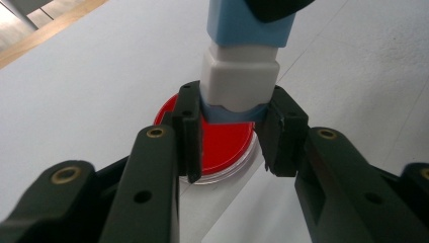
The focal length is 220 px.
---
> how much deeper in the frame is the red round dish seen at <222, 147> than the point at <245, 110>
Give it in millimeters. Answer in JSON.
{"estimate_mm": 53}
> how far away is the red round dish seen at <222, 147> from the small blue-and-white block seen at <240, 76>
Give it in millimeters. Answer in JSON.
{"estimate_mm": 72}
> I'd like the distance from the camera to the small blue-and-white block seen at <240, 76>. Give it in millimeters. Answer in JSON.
{"estimate_mm": 86}
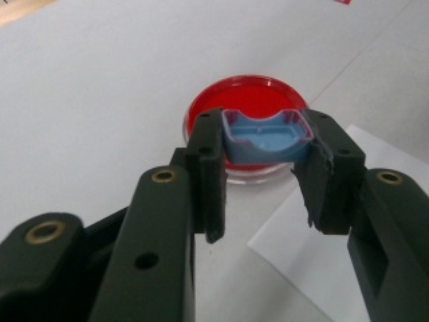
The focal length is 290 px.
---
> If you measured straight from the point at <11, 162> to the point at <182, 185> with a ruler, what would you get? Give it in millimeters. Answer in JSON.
{"estimate_mm": 175}
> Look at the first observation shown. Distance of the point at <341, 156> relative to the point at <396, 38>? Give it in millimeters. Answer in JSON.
{"estimate_mm": 194}
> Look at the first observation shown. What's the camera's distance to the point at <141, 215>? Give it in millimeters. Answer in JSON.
{"estimate_mm": 47}
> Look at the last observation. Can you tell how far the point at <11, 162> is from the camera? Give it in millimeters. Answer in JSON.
{"estimate_mm": 199}
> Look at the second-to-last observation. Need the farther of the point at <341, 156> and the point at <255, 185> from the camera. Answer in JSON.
{"estimate": "point at <255, 185>"}
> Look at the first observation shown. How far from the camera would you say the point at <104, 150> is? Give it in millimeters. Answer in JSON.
{"estimate_mm": 178}
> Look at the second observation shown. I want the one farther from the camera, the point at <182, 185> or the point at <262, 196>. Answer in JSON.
{"estimate": "point at <262, 196>"}
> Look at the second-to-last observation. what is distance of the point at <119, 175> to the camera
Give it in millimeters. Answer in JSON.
{"estimate_mm": 75}
